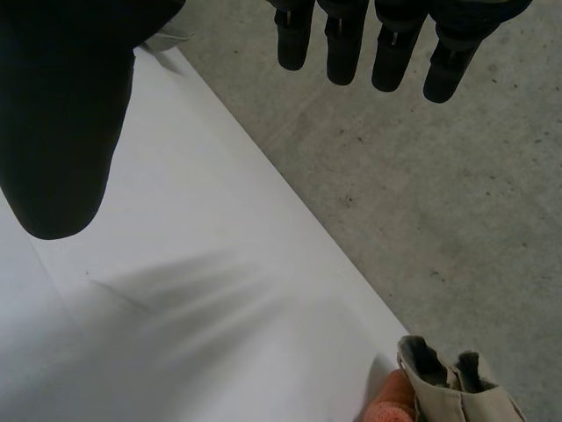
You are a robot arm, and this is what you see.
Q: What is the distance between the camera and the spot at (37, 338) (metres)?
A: Roughly 0.178 m.
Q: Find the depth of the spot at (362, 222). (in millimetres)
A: The spot at (362, 222) sits about 670 mm away.
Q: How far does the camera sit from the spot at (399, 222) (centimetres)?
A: I'd estimate 64.2 cm.
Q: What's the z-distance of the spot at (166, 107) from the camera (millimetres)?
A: Roughly 517 mm from the viewpoint.
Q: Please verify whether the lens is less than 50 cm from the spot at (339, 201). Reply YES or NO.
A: NO
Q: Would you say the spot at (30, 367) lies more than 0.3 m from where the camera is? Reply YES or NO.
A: NO
